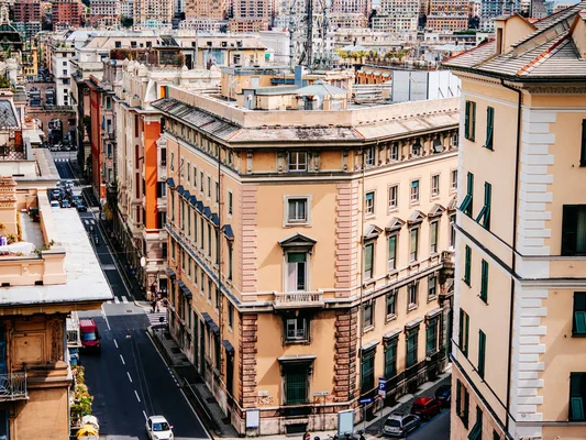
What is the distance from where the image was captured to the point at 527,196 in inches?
1573

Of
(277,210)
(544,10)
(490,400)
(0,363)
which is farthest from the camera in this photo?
(277,210)

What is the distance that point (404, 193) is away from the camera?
2893 inches

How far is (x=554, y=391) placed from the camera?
40.7 m

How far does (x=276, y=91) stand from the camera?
7606 centimetres

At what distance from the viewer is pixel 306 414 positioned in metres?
68.3

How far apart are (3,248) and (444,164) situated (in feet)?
149

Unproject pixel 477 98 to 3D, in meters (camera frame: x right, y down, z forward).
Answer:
(7.72, -5.07, 45.93)

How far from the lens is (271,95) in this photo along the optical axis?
72055 mm

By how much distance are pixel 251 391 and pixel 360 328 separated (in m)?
7.99

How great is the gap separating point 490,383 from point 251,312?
25.1 metres

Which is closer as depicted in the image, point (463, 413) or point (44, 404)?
point (44, 404)

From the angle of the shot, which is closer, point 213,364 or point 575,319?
point 575,319

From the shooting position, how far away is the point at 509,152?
137ft

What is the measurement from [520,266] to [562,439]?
263 inches

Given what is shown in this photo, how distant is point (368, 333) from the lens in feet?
232

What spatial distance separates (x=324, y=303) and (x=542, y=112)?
3003 cm

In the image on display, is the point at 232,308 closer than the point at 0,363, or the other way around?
the point at 0,363

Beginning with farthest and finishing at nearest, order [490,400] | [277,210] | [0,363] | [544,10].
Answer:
[277,210]
[544,10]
[490,400]
[0,363]

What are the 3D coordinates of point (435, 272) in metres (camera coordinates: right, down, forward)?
(10.25, 3.74, 78.82)

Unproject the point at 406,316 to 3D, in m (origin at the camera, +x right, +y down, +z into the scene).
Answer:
(7.76, 6.59, 75.30)

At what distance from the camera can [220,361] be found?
2865 inches

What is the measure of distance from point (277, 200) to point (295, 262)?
398 cm
